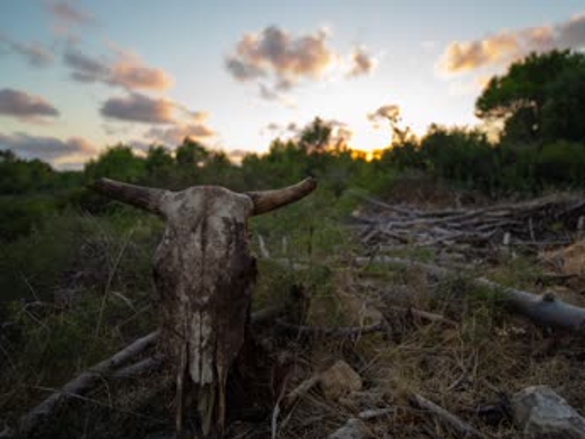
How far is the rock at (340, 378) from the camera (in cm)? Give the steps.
Edges: (324, 394), (354, 370)
Physical span ≈ 28.8 cm
Span in the image = √((354 - 324)² + (394 - 370)²) = 38 px
Focal length ≈ 360 px
Depth = focal length × physical span / span in the image = 360 × 28.8 / 38 = 272.8 cm
